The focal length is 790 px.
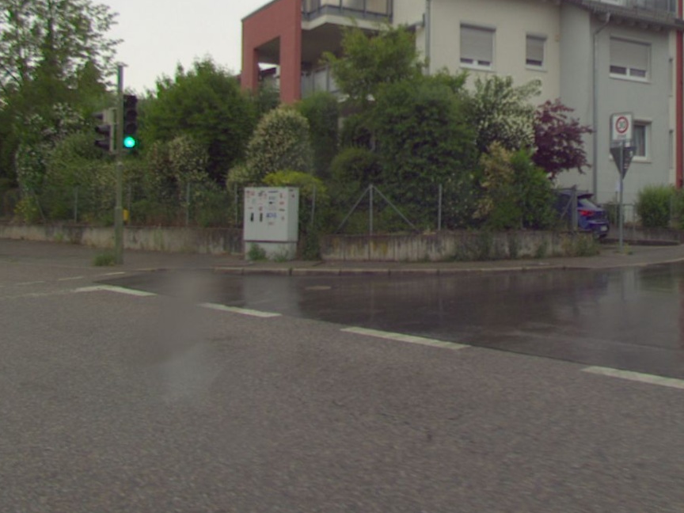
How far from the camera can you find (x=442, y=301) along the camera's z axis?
645 inches

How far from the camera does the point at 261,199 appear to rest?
16.5 m

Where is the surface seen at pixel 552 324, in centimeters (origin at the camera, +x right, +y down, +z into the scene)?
(469, 148, 1731)

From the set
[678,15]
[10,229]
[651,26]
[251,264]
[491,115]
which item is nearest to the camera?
[251,264]

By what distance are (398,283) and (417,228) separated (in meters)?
1.17

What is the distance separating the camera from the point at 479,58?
25.3 m

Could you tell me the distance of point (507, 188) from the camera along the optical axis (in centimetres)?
1694

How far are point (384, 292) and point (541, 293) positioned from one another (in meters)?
3.64

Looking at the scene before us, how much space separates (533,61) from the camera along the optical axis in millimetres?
26305

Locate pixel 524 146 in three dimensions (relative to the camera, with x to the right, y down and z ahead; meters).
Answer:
(4.53, -2.63, 19.03)

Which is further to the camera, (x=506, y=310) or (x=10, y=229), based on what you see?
(x=10, y=229)

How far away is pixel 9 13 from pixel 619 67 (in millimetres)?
21758

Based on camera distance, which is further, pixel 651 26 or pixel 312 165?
pixel 651 26

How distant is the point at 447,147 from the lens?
16443mm

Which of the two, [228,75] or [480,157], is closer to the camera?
[480,157]

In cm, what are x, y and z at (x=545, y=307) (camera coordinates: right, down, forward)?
(450, 110, 1714)

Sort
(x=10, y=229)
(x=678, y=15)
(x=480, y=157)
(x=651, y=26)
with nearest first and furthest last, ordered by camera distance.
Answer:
(x=480, y=157), (x=10, y=229), (x=651, y=26), (x=678, y=15)

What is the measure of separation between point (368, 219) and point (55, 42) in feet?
53.7

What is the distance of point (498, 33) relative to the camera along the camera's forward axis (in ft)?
83.5

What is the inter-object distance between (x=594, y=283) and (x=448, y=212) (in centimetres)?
393

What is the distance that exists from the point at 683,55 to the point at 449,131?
57.8 feet

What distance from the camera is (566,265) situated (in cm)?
1511

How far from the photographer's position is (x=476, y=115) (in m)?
18.9
